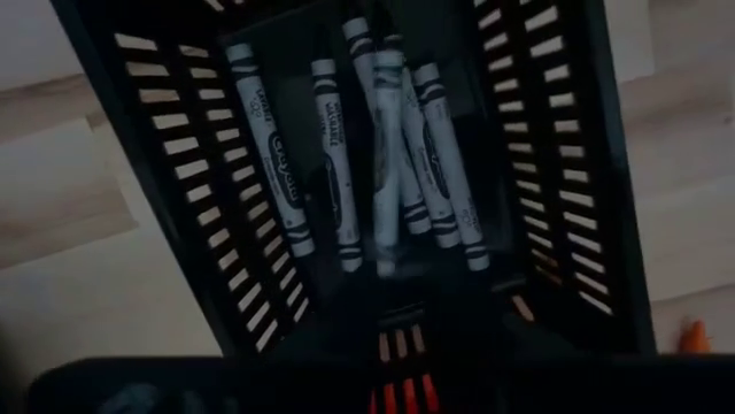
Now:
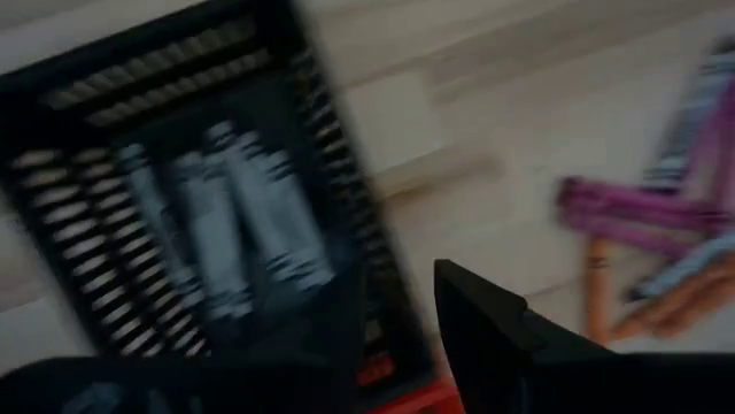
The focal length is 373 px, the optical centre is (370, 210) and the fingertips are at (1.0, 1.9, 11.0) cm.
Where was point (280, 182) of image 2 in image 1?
[428, 105]
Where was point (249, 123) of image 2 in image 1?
[389, 25]
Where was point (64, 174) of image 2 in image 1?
[163, 72]
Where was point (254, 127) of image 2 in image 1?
[395, 30]
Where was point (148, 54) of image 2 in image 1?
out of view
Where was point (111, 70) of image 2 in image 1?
out of view
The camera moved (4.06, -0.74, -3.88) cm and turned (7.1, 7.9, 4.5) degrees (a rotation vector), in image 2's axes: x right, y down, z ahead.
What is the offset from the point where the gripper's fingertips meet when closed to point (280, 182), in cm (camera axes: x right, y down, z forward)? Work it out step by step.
In image 1: (428, 105)
Lens distortion: small
Corrected for the turn = (428, 105) rotated by (-7.1, -7.9, -4.5) degrees = (369, 152)
Disparity in x = 369 - 280 = 89 px
Pixels from centre = 369 - 370 = -1 px
Depth = (focal length * move right - pixels from centre * move ahead) / disparity = (373 * 4.06 - (-1) * (-3.88)) / 89 = (1514.38 - 3.88) / 89 = 1510.5 / 89 = 17.0 cm
Right of the camera = (x - centre x) * depth / focal length = (280 - 370) * 17.0 / 373 = -4.1 cm
Down from the camera = (y - centre y) * depth / focal length = (182 - 210) * 17.0 / 373 = -1.3 cm
Offset = (right, down, depth) - fingertips = (-4.1, -1.3, 17.0) - (1.0, 1.9, 11.0) = (-5.1, -3.2, 6.0) cm
Would the fingertips close on that exact spot? no
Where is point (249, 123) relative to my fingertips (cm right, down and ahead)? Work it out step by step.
In image 1: (389, 25)
Lens distortion: small
Corrected for the turn = (389, 25) rotated by (-7.1, -7.9, -4.5) degrees = (326, 80)
Disparity in x = 326 - 249 = 77 px
Pixels from centre = 326 - 370 = -44 px
Depth = (focal length * move right - pixels from centre * move ahead) / disparity = (373 * 4.06 - (-44) * (-3.88)) / 77 = (1514.38 - 170.72) / 77 = 1343.66 / 77 = 17.5 cm
Right of the camera = (x - centre x) * depth / focal length = (249 - 370) * 17.5 / 373 = -5.7 cm
Down from the camera = (y - centre y) * depth / focal length = (123 - 210) * 17.5 / 373 = -4.1 cm
Offset = (right, down, depth) - fingertips = (-5.7, -4.1, 17.5) - (1.0, 1.9, 11.0) = (-6.7, -6.0, 6.5) cm
Would the fingertips close on that exact spot? no
